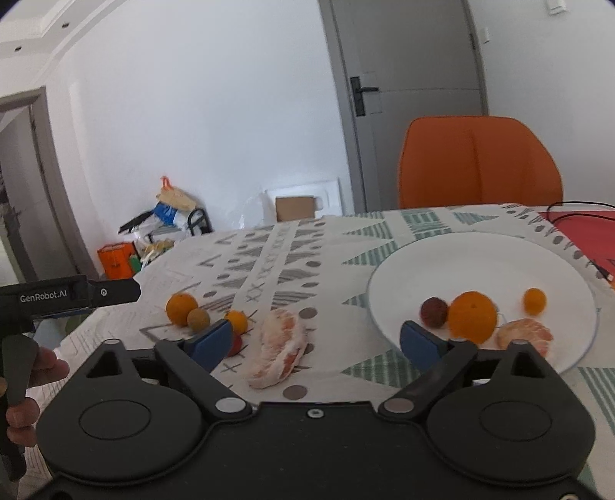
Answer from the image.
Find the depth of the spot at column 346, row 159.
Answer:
1.604 m
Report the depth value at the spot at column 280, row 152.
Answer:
1.637 m
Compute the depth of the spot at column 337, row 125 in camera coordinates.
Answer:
1.518 m
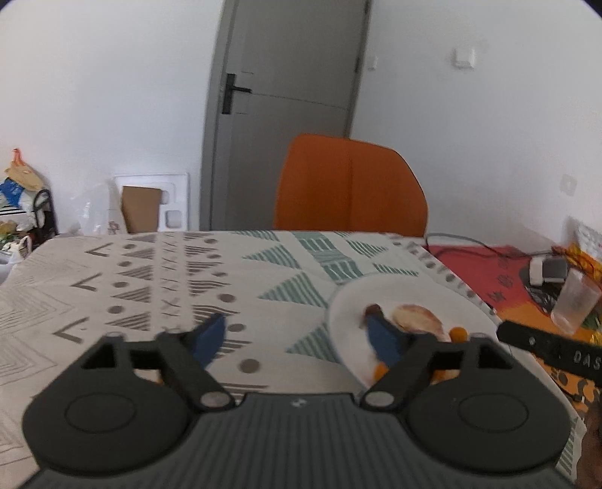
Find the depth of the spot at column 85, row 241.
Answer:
0.351 m
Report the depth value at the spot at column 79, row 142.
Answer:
1.132 m
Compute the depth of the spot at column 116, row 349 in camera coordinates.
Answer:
0.075 m
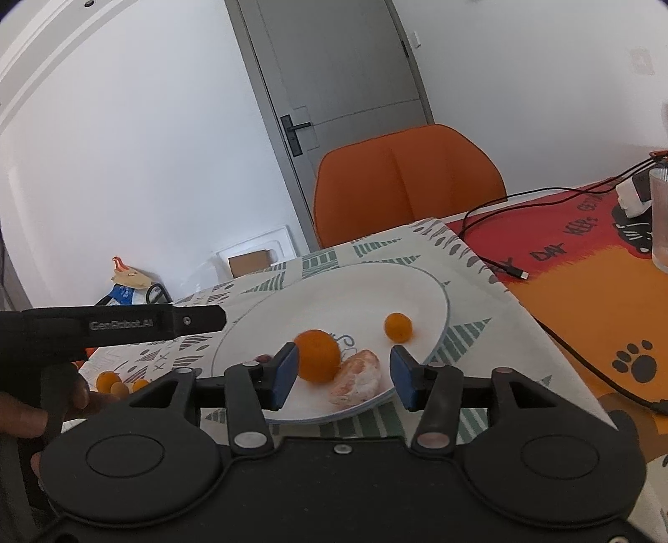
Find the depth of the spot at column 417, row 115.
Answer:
1.523 m
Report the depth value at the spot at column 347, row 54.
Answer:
1.366 m
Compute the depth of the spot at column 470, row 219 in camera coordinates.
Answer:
0.476 m
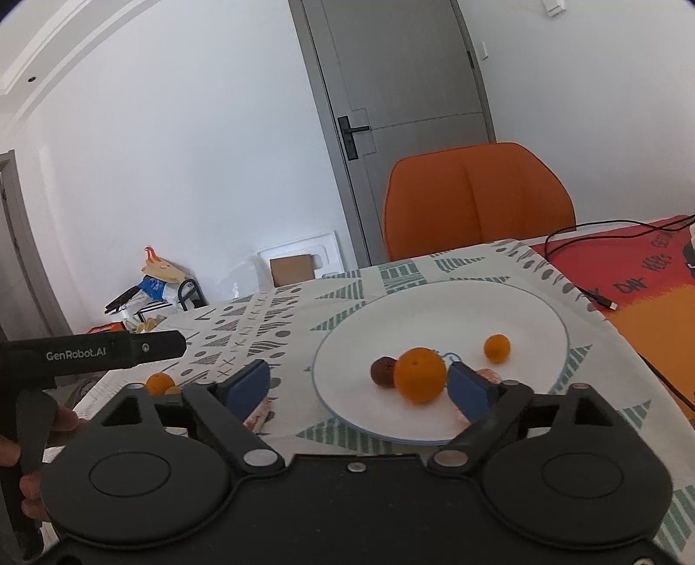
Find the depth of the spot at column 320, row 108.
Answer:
1.474 m
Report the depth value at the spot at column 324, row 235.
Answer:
1.737 m
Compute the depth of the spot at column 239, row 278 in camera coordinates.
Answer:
1.661 m
